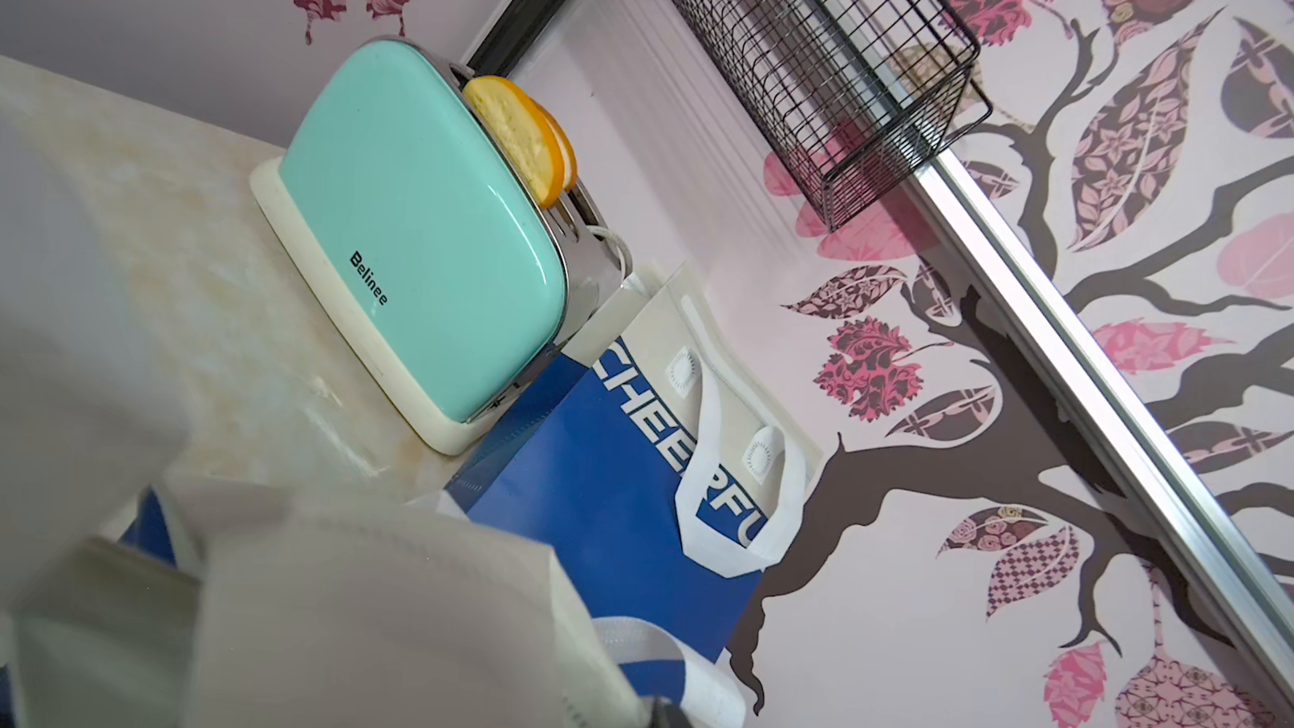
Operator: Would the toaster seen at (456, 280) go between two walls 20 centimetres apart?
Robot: Nope
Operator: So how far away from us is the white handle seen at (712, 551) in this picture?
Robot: ~35.6 centimetres
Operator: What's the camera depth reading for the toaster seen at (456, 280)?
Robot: ~39.9 centimetres
